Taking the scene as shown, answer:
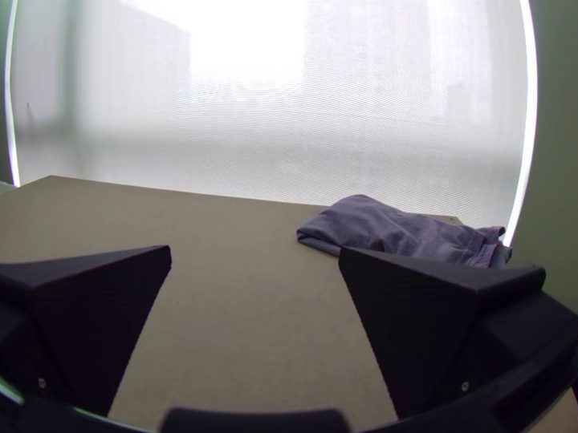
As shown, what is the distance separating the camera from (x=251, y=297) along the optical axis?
0.990ft

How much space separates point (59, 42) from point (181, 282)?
3.062 ft

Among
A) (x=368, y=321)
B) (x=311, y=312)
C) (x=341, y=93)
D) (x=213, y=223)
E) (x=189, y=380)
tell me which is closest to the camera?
(x=368, y=321)

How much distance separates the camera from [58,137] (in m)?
0.660

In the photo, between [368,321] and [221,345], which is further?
[221,345]

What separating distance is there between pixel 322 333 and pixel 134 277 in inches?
8.67

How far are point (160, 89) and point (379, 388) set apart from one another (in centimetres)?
71.2

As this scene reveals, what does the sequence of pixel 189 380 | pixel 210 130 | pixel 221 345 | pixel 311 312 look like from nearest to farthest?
pixel 189 380 < pixel 221 345 < pixel 311 312 < pixel 210 130

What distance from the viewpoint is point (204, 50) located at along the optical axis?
528 millimetres

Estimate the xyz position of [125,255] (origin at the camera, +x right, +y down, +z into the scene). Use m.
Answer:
(-0.049, 0.013, 0.073)

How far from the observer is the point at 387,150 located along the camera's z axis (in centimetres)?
56.4

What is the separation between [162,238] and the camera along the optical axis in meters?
0.404

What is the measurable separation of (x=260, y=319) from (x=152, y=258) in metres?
0.205

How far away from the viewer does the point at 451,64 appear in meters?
0.472

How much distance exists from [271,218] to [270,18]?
0.432 meters

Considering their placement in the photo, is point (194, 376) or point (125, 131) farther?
point (125, 131)

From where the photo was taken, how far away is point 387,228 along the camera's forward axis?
1.231ft

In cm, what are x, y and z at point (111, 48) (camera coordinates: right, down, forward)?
(-48.6, -45.8, 53.8)

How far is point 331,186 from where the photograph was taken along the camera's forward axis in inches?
23.92

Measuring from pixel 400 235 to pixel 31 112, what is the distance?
3.999ft

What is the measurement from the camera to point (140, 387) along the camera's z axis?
169 mm

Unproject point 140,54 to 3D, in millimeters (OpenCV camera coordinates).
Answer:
(-374, -410, 542)

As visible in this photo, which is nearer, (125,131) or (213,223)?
(213,223)
